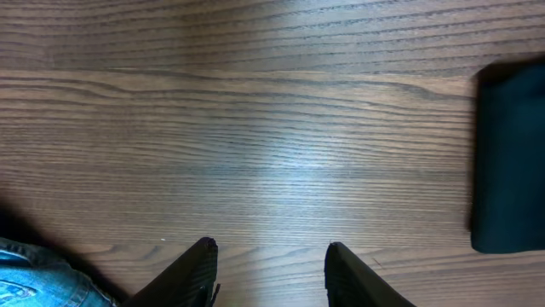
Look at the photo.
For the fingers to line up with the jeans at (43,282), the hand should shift 0.190 m to the left.
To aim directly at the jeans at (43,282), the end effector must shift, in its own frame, down.
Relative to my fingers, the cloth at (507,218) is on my right.
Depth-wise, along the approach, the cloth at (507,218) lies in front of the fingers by 0.116 m.
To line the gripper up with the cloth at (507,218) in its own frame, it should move 0.201 m to the right and 0.081 m down.
